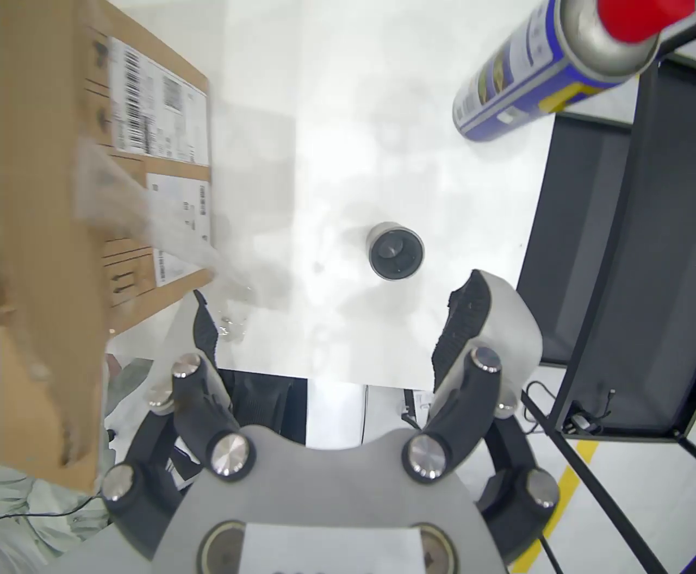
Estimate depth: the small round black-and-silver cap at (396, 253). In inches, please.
About 10.3 inches.
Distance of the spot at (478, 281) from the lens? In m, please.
About 0.097 meters.
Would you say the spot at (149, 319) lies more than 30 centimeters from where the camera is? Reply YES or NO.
YES.
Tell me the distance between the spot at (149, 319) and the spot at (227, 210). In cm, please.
About 20.4 centimeters.
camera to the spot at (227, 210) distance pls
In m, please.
About 0.317 meters.
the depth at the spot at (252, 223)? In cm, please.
About 31.9 centimeters.
